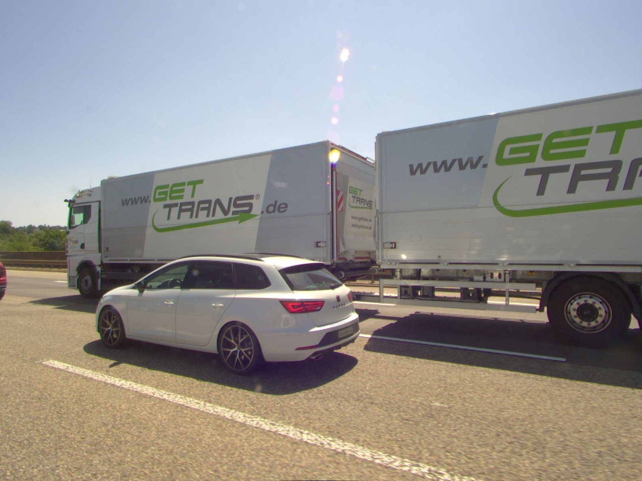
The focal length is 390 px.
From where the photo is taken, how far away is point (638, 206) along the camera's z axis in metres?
5.62

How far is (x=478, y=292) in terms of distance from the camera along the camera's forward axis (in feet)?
24.7

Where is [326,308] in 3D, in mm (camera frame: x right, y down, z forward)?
(65, 782, 4732)

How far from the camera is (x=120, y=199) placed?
1181 centimetres

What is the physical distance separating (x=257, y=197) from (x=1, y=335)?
17.8 feet

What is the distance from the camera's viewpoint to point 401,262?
7338mm

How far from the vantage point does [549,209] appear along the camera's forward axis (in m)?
6.15

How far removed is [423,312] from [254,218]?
14.9 ft

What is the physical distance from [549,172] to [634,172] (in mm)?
1043

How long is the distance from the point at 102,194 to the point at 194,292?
8.57m

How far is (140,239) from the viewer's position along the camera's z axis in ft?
37.1

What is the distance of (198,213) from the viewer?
10123mm

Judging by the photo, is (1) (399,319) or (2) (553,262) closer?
(2) (553,262)

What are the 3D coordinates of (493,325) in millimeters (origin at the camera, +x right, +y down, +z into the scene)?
(3396, 1608, 7762)

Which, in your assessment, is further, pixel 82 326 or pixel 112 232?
pixel 112 232

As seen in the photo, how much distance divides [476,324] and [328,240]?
11.1 feet

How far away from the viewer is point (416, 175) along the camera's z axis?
23.8 ft

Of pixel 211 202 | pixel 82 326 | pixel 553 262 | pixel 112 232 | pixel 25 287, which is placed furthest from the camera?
pixel 25 287

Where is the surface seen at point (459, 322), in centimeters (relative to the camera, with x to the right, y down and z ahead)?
(282, 162, 804)

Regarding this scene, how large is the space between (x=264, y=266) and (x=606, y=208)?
500 centimetres

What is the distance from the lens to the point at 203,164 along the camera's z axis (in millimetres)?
10007

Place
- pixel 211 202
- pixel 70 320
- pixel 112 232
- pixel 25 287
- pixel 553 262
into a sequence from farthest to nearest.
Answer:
pixel 25 287 > pixel 112 232 > pixel 211 202 > pixel 70 320 > pixel 553 262

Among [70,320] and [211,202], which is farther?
[211,202]
